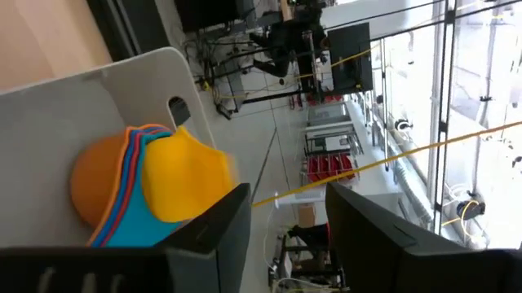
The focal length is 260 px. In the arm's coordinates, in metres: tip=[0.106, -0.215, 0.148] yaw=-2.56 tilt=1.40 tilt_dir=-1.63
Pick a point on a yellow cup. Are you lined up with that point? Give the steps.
Yellow cup: at (183, 176)
Where the gripper would land if it went straight down: (5, 221)
Offset right in the image ≈ 0.038 m
Offset up in the image ≈ 0.035 m
Image right, in the arm's axes = (cos(yaw), sin(yaw)) = (cos(-2.56), sin(-2.56)) = (-0.836, -0.549)
Image up, in the arm's axes = (-sin(yaw), cos(yaw)) = (0.549, -0.836)
Move = offset right × image right + offset up × image up = 0.038 × (-0.836, -0.549) + 0.035 × (0.549, -0.836) = (-0.013, -0.050) m
Target = tip + move = (0.106, -0.215) + (-0.013, -0.050) = (0.093, -0.265) m
Distance to move = √((-0.013)² + (-0.050)²) = 0.052 m
Lined up (within 0.02 m)? 0.052 ≥ 0.02, so no
